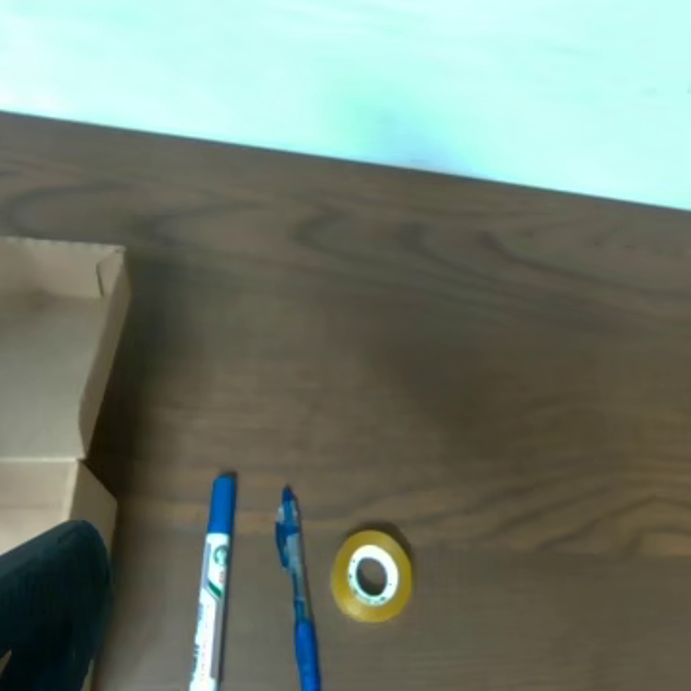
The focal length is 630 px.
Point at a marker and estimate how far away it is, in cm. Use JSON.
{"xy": [212, 595], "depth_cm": 39.4}
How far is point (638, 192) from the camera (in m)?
0.633
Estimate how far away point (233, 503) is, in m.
0.430
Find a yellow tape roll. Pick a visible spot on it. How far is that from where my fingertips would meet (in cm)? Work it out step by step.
Where the fingertips would meet: pixel (404, 571), depth ≈ 9.5 cm
Yellow tape roll: pixel (369, 603), depth ≈ 40.7 cm
Ahead = object depth − fingertip depth = 40.7 − 9.5 = 31.2 cm
Right of the fingertips ≈ -2.3 cm
Down from the fingertips ≈ 13.6 cm
Total distance = √(ahead² + right² + down²) = √(31.2² + (-2.3)² + 13.6²) = 34.1 cm
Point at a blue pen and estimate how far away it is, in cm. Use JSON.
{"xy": [288, 534], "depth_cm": 42.9}
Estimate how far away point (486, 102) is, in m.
0.538
